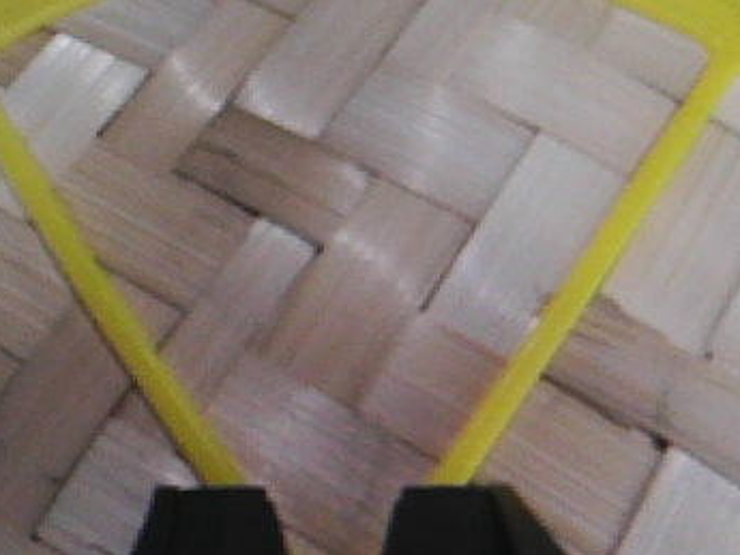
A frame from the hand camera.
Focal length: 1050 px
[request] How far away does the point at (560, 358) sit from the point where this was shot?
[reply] about 144 millimeters
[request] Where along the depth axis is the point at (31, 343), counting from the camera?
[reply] about 142 millimeters
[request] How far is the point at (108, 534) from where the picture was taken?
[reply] about 134 millimeters
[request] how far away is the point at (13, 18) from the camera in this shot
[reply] about 162 millimeters
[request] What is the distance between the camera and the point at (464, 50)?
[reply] about 163 millimeters
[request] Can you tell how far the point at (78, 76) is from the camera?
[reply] about 159 millimeters
